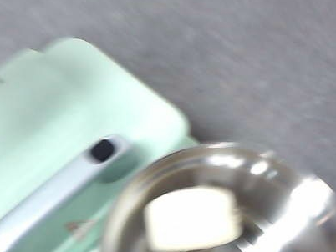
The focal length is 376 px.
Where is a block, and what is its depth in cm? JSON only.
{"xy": [191, 218], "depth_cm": 24.7}
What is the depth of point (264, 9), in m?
0.504
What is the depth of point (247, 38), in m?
0.484
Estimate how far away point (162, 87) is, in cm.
45.1
